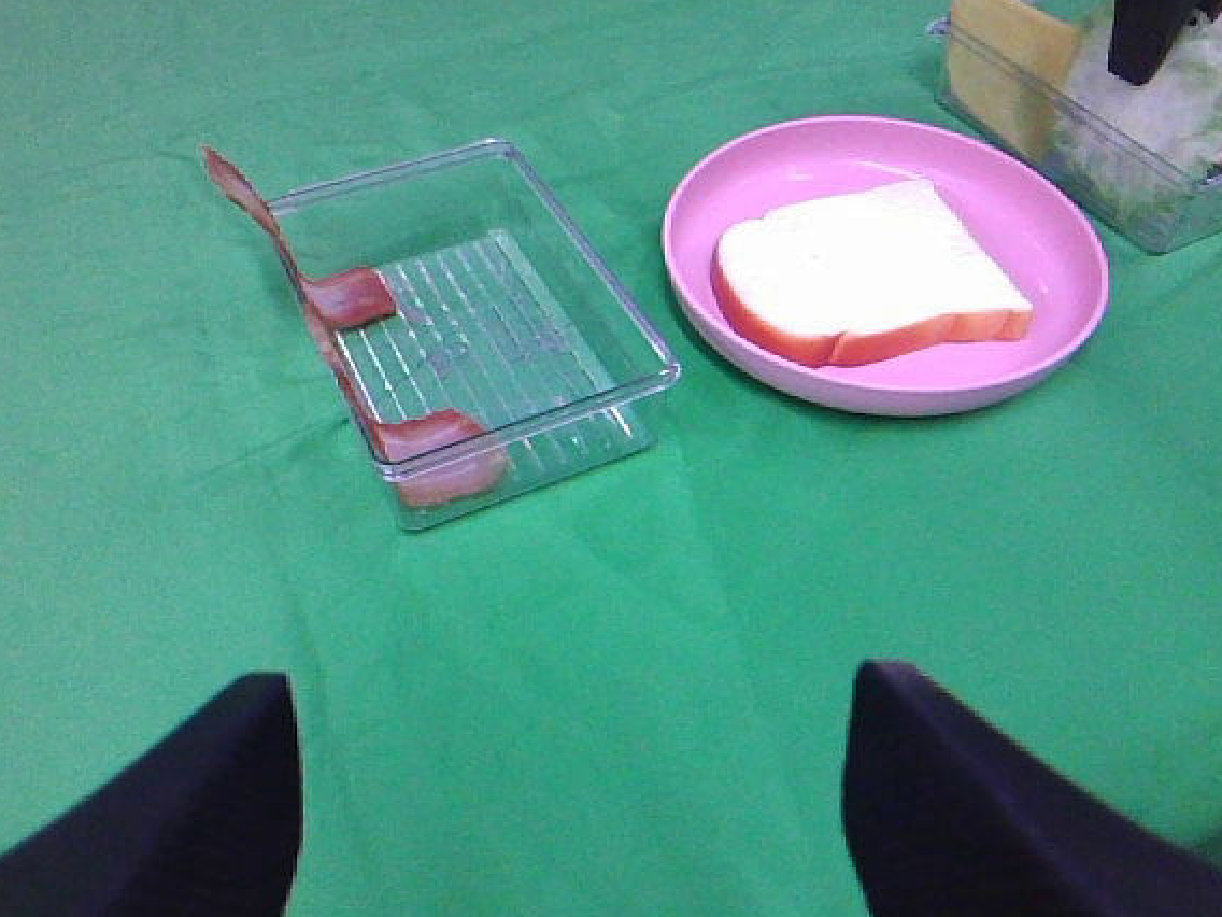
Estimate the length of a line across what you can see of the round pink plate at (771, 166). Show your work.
Real size ~ 20.7 cm
Edges: (668, 265), (1106, 265)
Size in pixels = 1106 - 668 = 438 px
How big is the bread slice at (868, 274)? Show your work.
Real size ~ 13.2 cm
Edges: (719, 299), (987, 255)
Size in pixels = sqrt((987 - 719)**2 + (299 - 255)**2) = 272 px
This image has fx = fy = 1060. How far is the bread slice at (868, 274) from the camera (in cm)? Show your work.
Distance from the camera = focal length * real size / size in pixels = 1060 * 13.2 / 272 = 51.4 cm
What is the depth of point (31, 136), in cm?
63.5
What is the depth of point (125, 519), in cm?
44.8
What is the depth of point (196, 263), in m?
0.557
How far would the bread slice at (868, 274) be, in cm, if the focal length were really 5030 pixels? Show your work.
Distance from the camera = focal length * real size / size in pixels = 5030 * 13.2 / 272 = 244.1 cm
